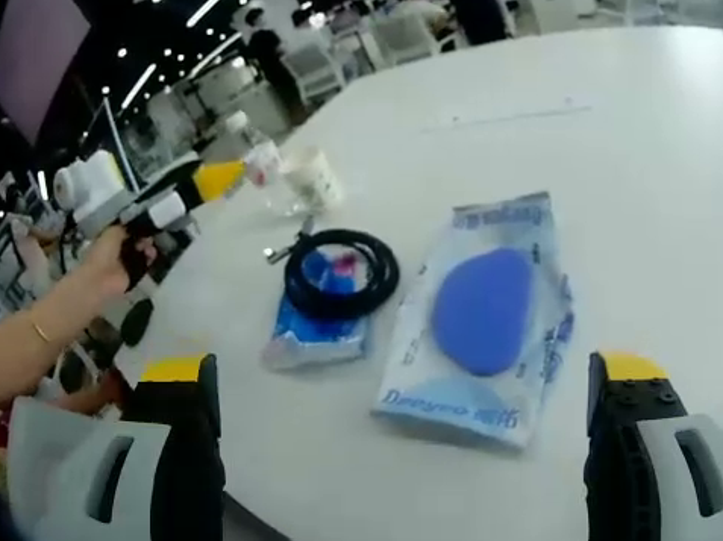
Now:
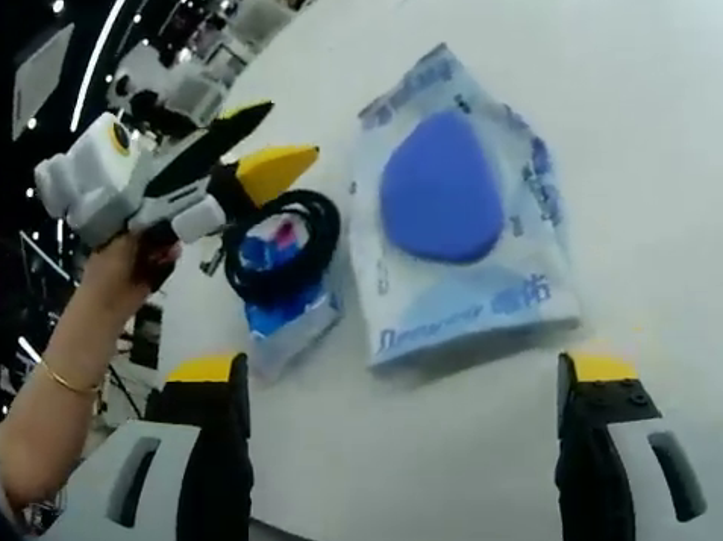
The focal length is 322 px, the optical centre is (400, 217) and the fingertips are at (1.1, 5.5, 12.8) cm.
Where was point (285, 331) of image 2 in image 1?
[314, 345]
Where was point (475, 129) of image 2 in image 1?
[533, 279]
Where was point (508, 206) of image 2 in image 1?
[524, 353]
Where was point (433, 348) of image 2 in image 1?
[424, 419]
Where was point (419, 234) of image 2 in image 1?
[453, 335]
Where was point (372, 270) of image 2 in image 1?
[406, 343]
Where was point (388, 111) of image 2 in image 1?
[478, 221]
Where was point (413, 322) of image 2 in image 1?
[416, 394]
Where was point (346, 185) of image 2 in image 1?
[417, 264]
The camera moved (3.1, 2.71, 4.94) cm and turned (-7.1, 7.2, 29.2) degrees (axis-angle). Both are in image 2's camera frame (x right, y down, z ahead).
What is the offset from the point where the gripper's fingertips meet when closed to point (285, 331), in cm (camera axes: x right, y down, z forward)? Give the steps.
Match in image 1: (314, 345)
Lens distortion: too large to triangulate
Estimated depth ~ 19.2 cm
Right of the camera ~ -7.5 cm
Down from the camera ~ 7.5 cm
Offset = (right, down, depth) - fingertips = (-7.5, 7.5, 19.2) - (1.1, 5.5, 12.8) = (-8.6, 2.0, 6.4) cm
Would closing now pinch that exact spot? no
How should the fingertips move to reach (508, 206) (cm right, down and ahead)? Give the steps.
Match in image 1: (524, 353)
Lens distortion: too large to triangulate
Estimated depth ~ 16.0 cm
Right of the camera ~ 5.6 cm
Down from the camera ~ -0.5 cm
Offset = (right, down, depth) - fingertips = (5.6, -0.5, 16.0) - (1.1, 5.5, 12.8) = (4.5, -6.0, 3.2) cm
Would closing now pinch that exact spot? no
